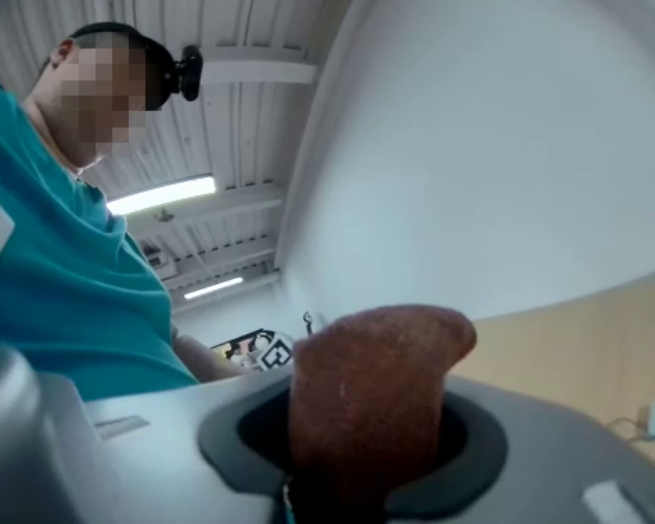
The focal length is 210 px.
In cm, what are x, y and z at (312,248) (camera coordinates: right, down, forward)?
(-18.6, -16.0, 253.5)

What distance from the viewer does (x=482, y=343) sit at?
0.601 metres

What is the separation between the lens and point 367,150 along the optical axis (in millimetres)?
1219

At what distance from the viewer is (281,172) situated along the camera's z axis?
2450 millimetres

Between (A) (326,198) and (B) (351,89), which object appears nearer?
(B) (351,89)

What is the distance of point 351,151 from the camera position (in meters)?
1.366

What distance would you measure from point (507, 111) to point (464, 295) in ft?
2.717

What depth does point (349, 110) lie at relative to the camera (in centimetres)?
123.2

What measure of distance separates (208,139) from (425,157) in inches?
74.81

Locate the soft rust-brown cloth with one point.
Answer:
[378, 363]

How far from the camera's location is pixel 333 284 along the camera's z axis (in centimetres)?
233.1

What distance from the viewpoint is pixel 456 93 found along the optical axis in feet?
2.065

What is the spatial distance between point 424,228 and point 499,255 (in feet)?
1.351

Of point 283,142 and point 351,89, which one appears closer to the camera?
point 351,89

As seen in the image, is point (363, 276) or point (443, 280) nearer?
point (443, 280)

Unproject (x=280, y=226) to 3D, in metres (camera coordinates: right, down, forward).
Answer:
(-0.720, -0.537, 3.165)

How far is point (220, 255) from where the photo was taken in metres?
3.812

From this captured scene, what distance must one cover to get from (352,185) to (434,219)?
72.2 cm
